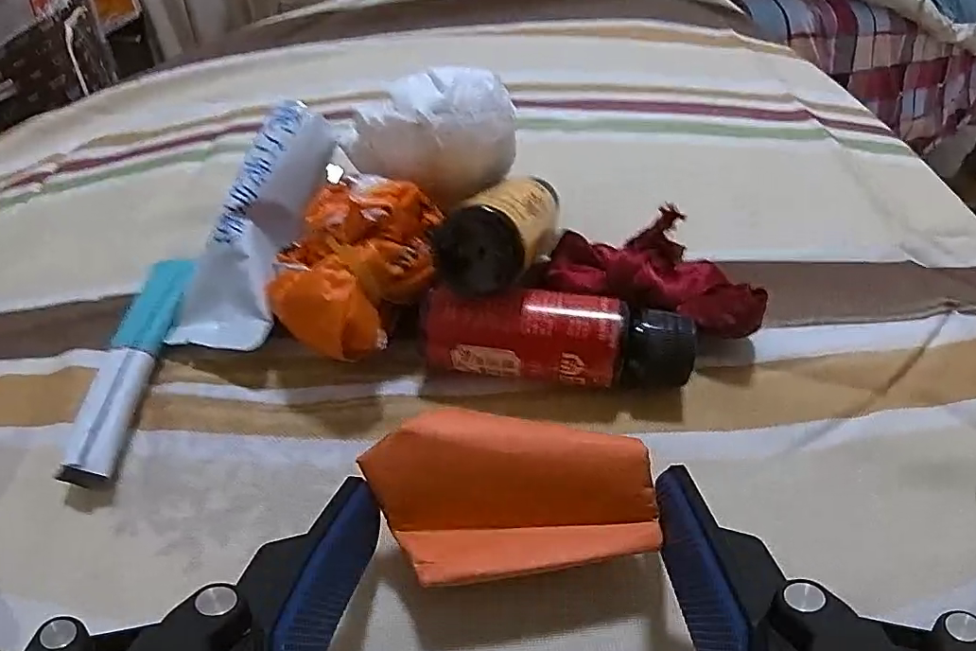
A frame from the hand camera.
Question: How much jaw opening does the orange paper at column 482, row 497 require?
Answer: 3.1 centimeters.

